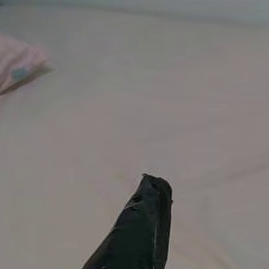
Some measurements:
How far is the spot at pixel 238,185 from where the picture was taken? -> I'd say 23.4 inches.
Is the spot at pixel 140,101 or is the spot at pixel 232,249 the farther one from the camera? -> Farther: the spot at pixel 140,101
I want to know how far the spot at pixel 237,160 is from the camera. -> Depth: 25.0 inches.
Find the depth of the spot at pixel 143,265. -> 2.7 inches from the camera.
